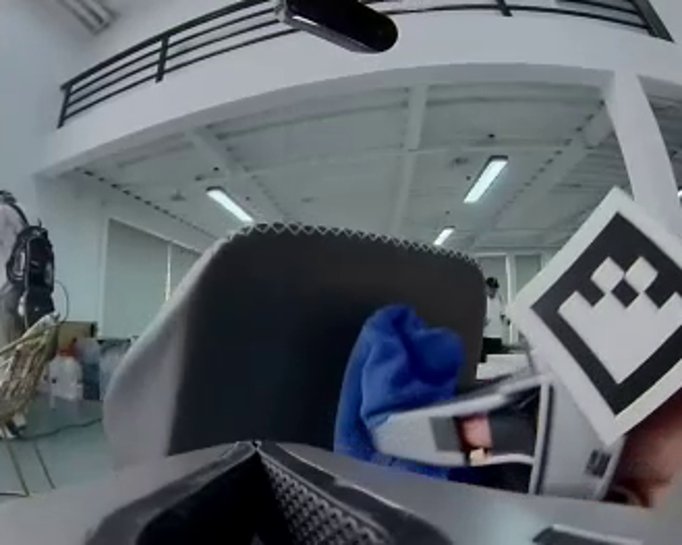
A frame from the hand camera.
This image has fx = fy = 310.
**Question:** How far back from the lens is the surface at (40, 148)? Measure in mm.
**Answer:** I'd estimate 2459 millimetres.

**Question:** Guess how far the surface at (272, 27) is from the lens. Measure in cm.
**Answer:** Roughly 242.6 centimetres from the viewpoint.

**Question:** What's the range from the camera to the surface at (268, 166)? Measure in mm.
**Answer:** Somewhere near 3767 millimetres.

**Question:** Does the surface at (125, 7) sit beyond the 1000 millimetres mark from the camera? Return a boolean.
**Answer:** true

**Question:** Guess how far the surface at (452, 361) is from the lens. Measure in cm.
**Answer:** Estimated at 20.8 centimetres.

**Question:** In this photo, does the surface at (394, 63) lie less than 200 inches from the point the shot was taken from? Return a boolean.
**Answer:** true

